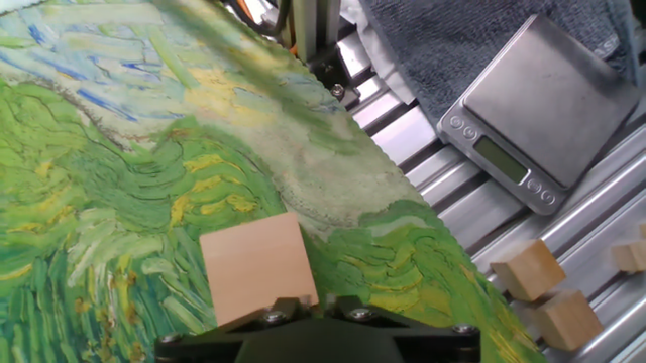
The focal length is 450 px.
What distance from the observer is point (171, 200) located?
1.103 feet

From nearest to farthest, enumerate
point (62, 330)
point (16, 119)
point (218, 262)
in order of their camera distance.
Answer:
point (218, 262) < point (62, 330) < point (16, 119)

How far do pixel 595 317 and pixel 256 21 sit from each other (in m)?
0.326

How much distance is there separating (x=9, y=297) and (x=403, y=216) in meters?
0.284

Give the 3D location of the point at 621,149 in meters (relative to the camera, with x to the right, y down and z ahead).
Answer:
(0.233, -0.022, 0.361)

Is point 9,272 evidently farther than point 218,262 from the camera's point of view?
Yes

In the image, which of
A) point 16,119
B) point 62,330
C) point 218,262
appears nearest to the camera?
point 218,262

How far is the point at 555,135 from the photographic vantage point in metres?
0.337

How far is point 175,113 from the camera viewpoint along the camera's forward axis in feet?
1.145

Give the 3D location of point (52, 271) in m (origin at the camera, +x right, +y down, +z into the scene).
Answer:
(-0.192, 0.067, 0.323)

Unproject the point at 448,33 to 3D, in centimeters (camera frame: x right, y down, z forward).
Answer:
(9.7, -11.3, 35.9)

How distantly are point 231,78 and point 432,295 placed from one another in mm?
224

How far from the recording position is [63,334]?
0.314 meters

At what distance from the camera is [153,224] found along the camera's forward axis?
1.089 feet

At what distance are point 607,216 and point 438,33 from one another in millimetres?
190

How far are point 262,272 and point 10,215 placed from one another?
20.1cm

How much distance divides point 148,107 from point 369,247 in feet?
0.651

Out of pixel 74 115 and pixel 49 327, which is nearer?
pixel 49 327

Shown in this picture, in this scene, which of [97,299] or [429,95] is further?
[429,95]

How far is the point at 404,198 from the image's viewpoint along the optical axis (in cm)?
33.7

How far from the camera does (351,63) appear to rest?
14.42 inches

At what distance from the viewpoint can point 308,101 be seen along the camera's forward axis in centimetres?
33.2

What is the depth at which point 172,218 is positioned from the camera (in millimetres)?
333
